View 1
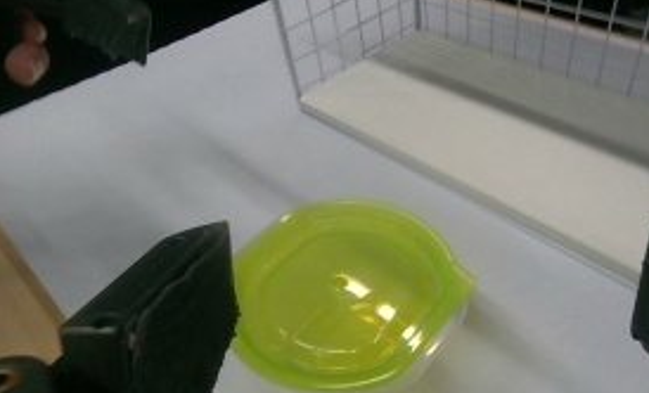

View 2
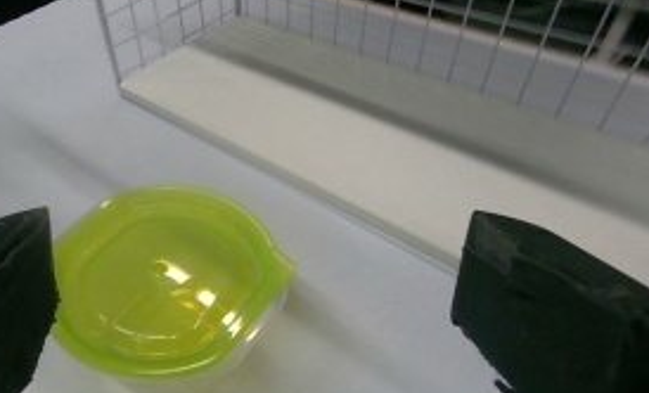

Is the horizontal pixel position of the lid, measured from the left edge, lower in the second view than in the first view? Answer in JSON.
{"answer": "yes"}
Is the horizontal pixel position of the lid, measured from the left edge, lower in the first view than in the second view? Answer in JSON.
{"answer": "no"}
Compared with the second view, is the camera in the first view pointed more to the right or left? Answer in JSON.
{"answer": "left"}
